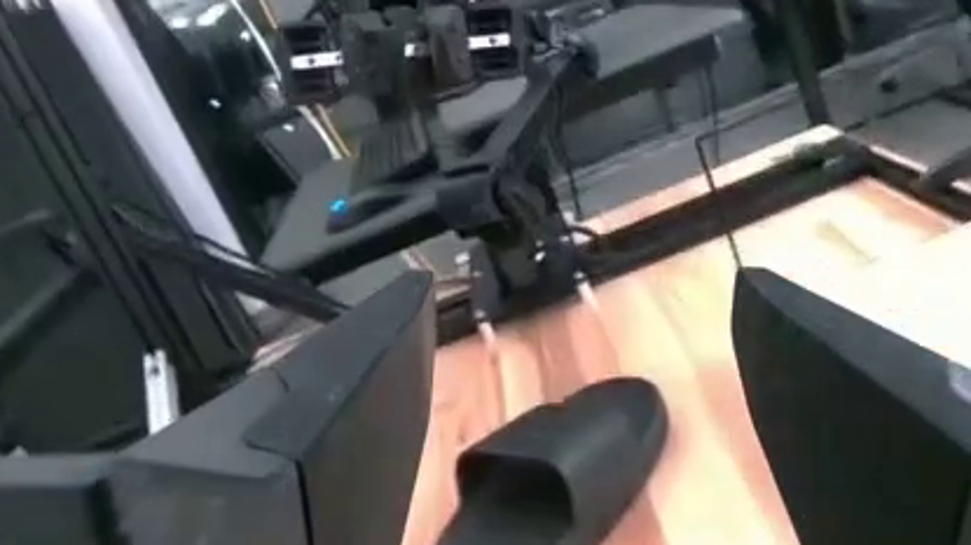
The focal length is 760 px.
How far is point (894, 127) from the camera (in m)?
3.08
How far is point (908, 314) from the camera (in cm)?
46.7
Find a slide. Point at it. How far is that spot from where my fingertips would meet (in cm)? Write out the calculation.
Where the fingertips would meet: at (596, 298), depth ≈ 10.9 cm
Slide: at (555, 445), depth ≈ 45.7 cm
Forward = object depth − fingertip depth = 45.7 − 10.9 = 34.8 cm
Right of the fingertips ≈ 0.9 cm
Down from the fingertips ≈ 14.8 cm
Total distance = √(forward² + right² + down²) = √(34.8² + 0.9² + 14.8²) = 37.8 cm
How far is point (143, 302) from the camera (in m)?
0.74
